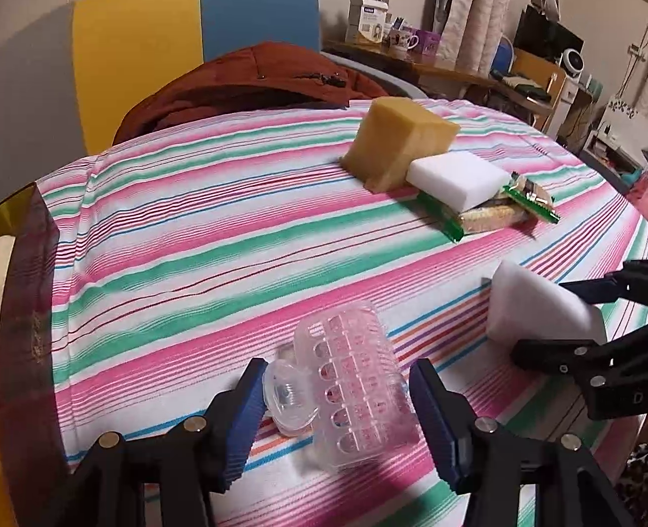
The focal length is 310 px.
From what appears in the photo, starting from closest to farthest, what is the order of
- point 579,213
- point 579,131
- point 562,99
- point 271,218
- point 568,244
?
1. point 271,218
2. point 568,244
3. point 579,213
4. point 562,99
5. point 579,131

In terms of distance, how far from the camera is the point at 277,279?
17.9cm

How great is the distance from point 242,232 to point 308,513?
172mm

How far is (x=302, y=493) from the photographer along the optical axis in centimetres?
9.9

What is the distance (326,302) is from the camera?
0.559ft

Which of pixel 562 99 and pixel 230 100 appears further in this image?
pixel 562 99

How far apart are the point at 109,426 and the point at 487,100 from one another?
6.252 feet

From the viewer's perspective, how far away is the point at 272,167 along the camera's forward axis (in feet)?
0.892

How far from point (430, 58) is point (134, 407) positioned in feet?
4.694

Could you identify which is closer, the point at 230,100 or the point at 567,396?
the point at 567,396

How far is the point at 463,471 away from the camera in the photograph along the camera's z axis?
57 mm

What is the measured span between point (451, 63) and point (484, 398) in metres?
1.479

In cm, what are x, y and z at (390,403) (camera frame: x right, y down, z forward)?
(2.4, 5.1, 10.2)

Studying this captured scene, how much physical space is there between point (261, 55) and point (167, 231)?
1.166 feet

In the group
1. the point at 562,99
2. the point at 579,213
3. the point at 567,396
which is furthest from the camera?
the point at 562,99

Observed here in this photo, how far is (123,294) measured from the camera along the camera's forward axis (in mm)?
158

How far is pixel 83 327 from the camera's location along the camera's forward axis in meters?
0.141

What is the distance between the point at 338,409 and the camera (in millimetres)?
104

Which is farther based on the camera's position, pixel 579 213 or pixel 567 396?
pixel 579 213

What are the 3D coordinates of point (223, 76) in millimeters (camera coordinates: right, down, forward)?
(-149, -276, 373)

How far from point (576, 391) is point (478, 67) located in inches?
66.81

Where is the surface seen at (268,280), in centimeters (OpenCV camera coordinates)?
(-3.3, 1.0, 17.8)

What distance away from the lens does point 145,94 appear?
643 mm
